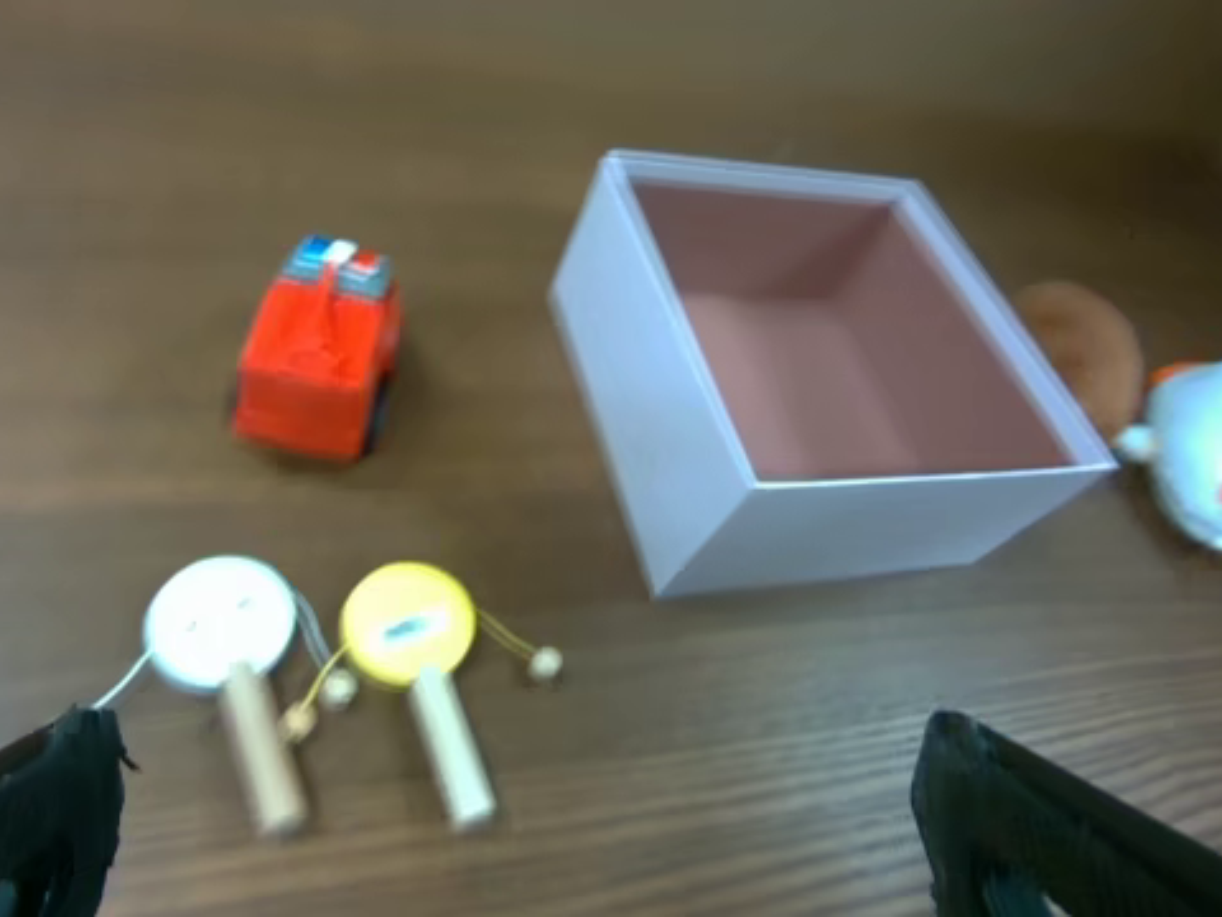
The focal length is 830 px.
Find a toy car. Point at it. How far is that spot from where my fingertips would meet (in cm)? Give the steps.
Where the fingertips would meet: at (514, 752), depth ≈ 9.5 cm
Toy car: at (322, 345), depth ≈ 30.6 cm
Forward = object depth − fingertip depth = 30.6 − 9.5 = 21.1 cm
Right of the fingertips ≈ -7.3 cm
Down from the fingertips ≈ -7.6 cm
Straight-line distance = √(forward² + right² + down²) = √(21.1² + (-7.3)² + (-7.6)²) = 23.6 cm
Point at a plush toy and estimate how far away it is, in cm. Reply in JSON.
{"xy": [1220, 441], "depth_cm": 46.6}
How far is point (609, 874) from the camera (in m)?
0.293
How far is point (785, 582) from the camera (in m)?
0.385
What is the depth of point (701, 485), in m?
0.322
